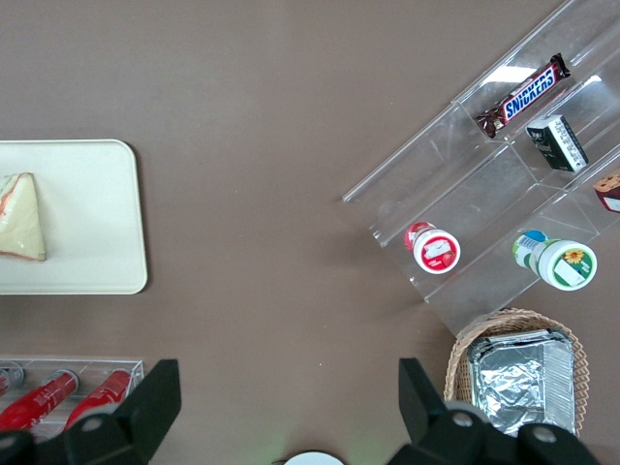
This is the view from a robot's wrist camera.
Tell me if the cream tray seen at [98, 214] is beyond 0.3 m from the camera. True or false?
true
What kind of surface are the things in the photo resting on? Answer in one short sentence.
They rest on a plain grey-brown surface.
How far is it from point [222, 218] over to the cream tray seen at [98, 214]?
about 0.203 m
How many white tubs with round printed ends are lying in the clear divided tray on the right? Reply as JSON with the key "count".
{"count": 2}
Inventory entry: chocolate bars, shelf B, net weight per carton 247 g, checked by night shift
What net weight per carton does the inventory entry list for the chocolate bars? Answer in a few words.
247 g
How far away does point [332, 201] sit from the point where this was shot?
about 0.615 m
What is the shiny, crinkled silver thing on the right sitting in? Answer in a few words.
A woven wicker basket
